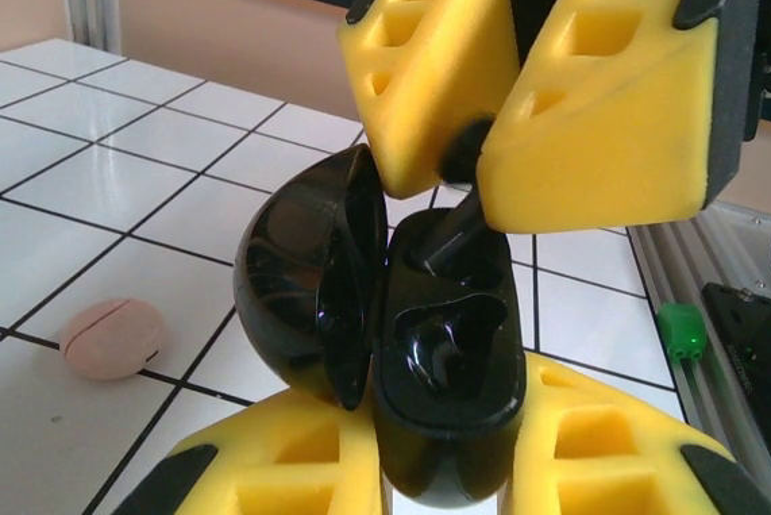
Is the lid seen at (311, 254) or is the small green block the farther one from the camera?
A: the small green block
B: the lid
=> A
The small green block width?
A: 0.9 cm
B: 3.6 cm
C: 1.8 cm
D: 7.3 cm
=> B
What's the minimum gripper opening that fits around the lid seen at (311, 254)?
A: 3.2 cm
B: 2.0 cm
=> B
